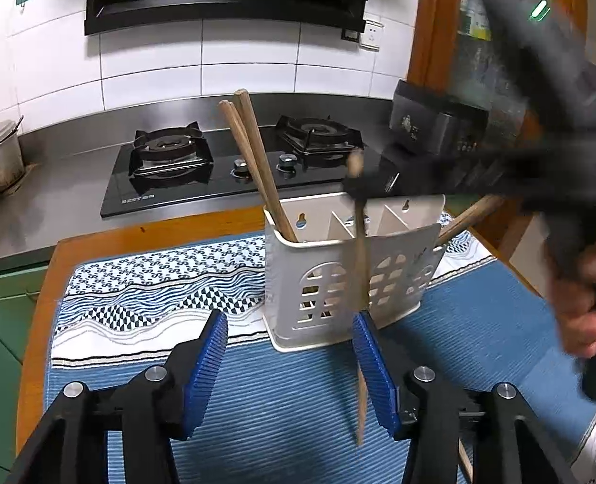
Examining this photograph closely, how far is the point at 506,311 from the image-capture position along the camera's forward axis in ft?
1.125

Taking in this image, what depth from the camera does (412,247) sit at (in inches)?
9.55

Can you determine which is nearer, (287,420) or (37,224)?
(287,420)

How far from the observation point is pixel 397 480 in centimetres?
18.1

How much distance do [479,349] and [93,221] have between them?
662 mm

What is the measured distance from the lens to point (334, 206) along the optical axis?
0.874 feet

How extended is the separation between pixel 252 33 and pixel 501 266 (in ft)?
3.076

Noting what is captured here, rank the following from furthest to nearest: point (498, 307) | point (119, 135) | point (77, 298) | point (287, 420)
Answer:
point (119, 135) > point (498, 307) > point (77, 298) > point (287, 420)

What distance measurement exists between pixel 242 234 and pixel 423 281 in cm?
27.1

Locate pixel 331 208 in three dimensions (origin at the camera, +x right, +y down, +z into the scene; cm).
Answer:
(3.1, -3.0, 26.7)

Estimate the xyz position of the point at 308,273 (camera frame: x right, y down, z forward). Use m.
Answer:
(0.008, 0.023, 0.221)

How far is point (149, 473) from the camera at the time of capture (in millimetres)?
43

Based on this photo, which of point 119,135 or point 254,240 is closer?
point 254,240

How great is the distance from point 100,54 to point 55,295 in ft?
2.490

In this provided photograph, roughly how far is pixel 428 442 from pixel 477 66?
1.219m

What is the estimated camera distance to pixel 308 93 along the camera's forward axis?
963 mm

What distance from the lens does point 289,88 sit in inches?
37.11

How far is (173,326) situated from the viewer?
0.293 metres

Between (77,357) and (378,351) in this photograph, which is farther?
(77,357)

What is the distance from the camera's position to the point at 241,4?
647 millimetres

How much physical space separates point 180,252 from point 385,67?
1.098 metres

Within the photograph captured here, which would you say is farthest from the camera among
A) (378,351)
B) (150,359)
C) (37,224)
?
(37,224)

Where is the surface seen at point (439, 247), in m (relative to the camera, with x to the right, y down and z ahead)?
(0.142, 0.005, 0.272)
